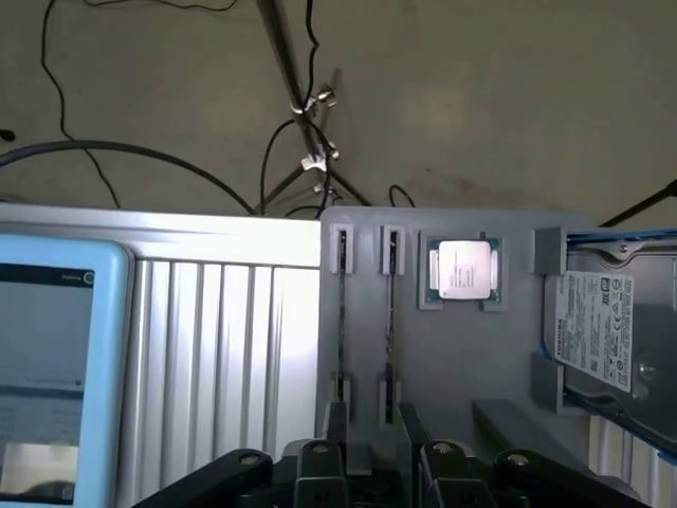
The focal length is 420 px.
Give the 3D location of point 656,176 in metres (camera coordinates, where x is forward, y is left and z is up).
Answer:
(1.176, -0.910, 0.236)

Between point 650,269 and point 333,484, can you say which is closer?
point 333,484

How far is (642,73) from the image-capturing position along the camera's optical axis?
1.180 meters

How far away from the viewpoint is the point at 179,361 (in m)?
0.322

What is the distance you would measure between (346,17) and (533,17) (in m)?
0.539

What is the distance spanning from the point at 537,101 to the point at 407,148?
15.74 inches

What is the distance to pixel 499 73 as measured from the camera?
1182mm

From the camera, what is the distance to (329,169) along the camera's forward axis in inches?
31.36

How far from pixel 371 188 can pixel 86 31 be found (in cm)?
93.9

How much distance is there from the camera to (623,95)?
3.869ft

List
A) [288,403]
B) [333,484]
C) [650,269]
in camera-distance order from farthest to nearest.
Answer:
[288,403], [650,269], [333,484]

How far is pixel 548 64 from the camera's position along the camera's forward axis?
1.182 m

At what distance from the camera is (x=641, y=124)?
1.178 meters

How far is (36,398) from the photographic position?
29.1cm

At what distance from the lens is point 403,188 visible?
1.173 metres

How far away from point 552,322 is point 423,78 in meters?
1.052

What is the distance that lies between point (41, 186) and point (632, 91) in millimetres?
1718

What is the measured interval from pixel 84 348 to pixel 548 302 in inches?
13.11

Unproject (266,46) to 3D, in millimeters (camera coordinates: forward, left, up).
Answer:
(1181, 205, 608)

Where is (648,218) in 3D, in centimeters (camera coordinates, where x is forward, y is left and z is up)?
(113.3, -85.7, 11.1)

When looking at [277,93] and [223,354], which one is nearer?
[223,354]

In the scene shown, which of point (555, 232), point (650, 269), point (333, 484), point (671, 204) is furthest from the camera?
point (671, 204)

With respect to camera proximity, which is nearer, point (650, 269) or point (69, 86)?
point (650, 269)
